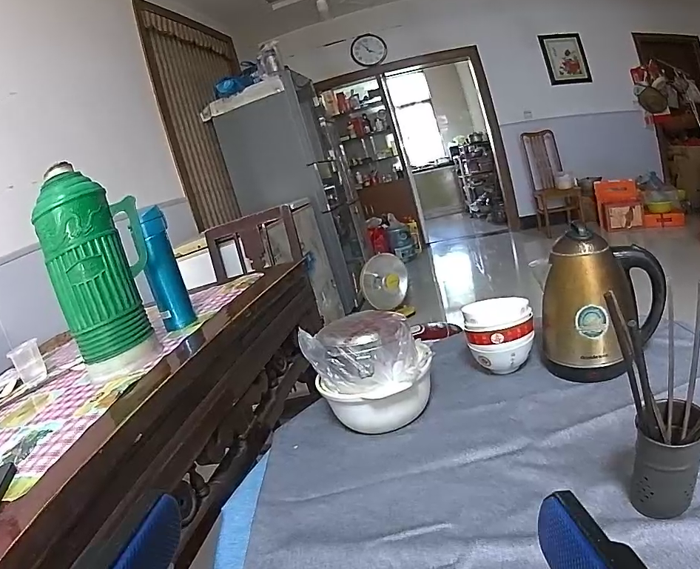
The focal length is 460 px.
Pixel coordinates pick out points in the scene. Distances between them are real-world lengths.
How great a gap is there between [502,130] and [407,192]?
48.45 inches

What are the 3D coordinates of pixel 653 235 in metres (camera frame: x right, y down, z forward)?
(2.661, -0.559, 3.378)

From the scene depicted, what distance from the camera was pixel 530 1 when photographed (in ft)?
12.866

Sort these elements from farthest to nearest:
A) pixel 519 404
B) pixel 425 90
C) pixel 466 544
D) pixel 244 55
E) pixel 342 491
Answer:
1. pixel 425 90
2. pixel 244 55
3. pixel 519 404
4. pixel 342 491
5. pixel 466 544

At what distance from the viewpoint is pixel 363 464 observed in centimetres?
59.2

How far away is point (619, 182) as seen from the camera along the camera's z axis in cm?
375.9

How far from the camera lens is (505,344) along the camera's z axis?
68.3 centimetres

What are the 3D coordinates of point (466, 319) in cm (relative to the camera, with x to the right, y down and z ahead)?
(19.0, 5.4, 72.7)

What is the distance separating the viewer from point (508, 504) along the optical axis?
44.2 centimetres

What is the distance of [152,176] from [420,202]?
3.319 meters

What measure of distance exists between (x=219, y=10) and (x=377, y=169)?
7.673 feet

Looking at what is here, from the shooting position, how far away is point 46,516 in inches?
12.00

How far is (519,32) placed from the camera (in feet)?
13.351

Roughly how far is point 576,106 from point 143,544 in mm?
5175

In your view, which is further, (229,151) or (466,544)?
(229,151)

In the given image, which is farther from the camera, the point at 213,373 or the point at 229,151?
the point at 229,151

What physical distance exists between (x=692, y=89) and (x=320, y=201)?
4.552 meters

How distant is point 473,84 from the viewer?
452.8 centimetres

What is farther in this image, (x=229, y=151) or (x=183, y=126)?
(x=229, y=151)

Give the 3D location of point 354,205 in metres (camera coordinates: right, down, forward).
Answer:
(0.036, -0.725, 4.133)

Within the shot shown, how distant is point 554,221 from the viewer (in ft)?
14.452

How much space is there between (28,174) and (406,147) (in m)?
4.042

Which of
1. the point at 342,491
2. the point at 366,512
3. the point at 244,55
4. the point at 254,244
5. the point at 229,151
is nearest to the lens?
the point at 366,512
